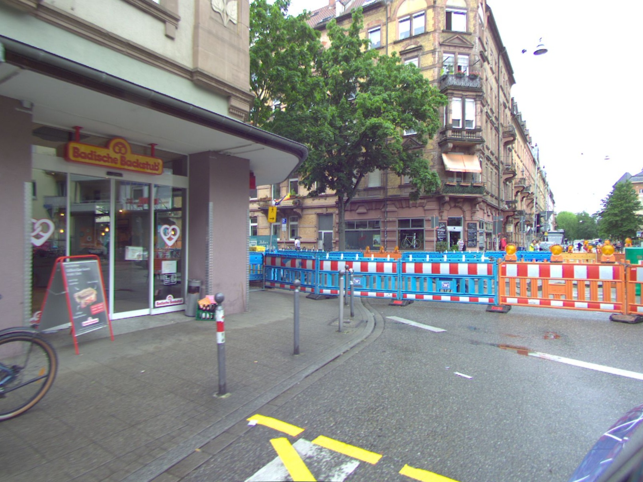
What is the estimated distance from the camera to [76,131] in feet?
18.4

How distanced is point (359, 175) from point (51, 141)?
18.7 metres

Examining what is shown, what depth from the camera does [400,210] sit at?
2896 cm

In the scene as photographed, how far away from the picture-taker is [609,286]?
39.7 ft

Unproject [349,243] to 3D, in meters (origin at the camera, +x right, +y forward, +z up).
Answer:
(2.18, 31.27, -0.19)

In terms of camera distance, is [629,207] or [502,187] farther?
[629,207]

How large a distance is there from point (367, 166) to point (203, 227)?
1857 cm

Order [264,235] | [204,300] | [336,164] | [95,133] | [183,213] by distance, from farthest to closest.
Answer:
[264,235], [336,164], [183,213], [204,300], [95,133]

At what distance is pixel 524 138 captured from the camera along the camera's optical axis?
54770 millimetres

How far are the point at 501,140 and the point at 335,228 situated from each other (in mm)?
17863

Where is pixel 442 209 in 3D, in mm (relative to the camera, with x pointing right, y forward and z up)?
(8105, 27375, 2062)

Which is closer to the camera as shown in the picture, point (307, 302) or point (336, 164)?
point (307, 302)

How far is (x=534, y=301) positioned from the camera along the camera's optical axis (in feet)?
28.2

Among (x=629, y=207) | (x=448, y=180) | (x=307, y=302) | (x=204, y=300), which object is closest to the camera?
(x=204, y=300)

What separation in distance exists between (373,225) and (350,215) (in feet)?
15.0

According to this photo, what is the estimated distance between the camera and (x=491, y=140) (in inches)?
1311

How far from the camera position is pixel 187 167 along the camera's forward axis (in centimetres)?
731

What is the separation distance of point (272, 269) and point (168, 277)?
690 centimetres

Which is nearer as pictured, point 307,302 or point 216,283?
point 216,283

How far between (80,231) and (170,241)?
9.34 m

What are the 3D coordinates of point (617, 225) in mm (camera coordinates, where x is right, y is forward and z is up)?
(54365, 77218, 2700)

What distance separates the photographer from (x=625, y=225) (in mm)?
75550

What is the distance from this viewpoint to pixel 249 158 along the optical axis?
796cm
